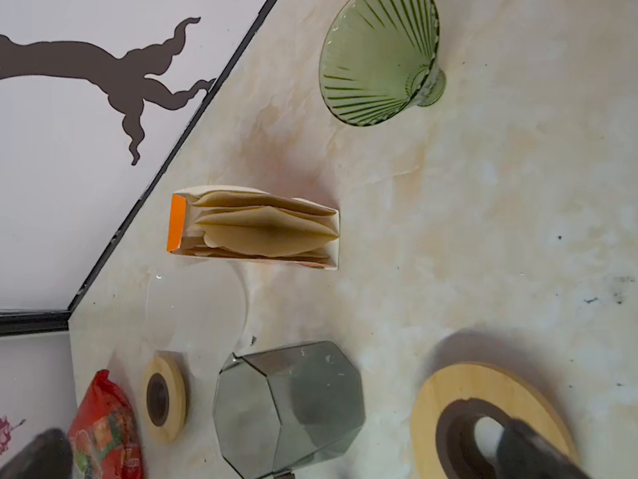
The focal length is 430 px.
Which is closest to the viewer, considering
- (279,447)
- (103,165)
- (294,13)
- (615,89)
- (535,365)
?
(615,89)

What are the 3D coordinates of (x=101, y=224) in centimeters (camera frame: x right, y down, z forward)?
(-39.6, -2.8, 75.4)

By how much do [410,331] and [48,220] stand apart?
0.635 metres

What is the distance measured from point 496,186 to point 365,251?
0.121 meters

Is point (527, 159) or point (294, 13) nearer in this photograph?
point (527, 159)

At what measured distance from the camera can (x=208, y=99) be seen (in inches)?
23.69

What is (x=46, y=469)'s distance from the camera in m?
0.085

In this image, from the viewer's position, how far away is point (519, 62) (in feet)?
1.000

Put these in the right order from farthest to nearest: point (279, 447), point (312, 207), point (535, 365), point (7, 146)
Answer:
1. point (7, 146)
2. point (312, 207)
3. point (279, 447)
4. point (535, 365)

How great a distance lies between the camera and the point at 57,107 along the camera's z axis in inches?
21.12

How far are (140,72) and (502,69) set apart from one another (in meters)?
0.447

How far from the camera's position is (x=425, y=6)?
0.274 metres

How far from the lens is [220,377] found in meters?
0.363

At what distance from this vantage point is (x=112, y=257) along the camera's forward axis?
29.49 inches

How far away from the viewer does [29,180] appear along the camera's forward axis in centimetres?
61.3

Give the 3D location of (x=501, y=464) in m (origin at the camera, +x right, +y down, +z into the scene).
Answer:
(0.039, 0.045, 0.102)

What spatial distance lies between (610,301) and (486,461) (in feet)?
0.403

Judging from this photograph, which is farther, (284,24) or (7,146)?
(7,146)

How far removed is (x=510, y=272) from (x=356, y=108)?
0.149 metres

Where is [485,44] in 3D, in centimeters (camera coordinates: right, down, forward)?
(12.2, -13.6, 32.1)

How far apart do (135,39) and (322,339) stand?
40.6 centimetres

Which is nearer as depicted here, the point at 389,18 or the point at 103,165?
the point at 389,18

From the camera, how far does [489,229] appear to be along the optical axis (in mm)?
318
